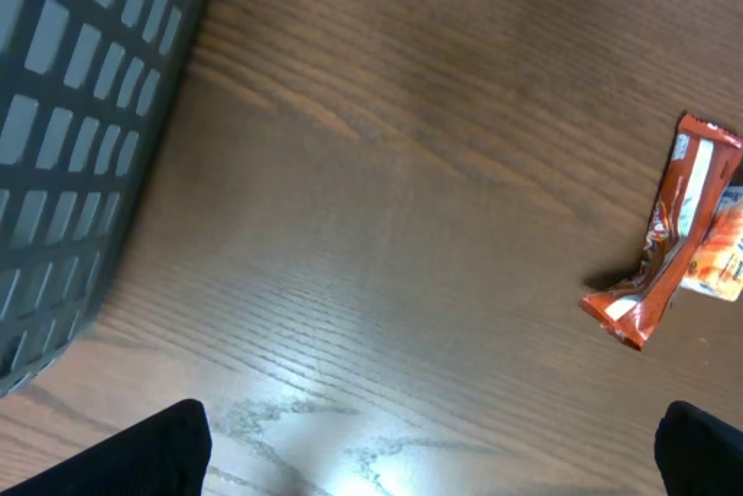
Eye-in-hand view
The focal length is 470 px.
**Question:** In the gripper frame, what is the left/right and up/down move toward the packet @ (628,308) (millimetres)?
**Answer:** Right: 132 millimetres; down: 95 millimetres

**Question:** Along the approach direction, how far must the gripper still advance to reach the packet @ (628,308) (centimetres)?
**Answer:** 19.8 centimetres

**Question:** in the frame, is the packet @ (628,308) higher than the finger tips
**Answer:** Yes

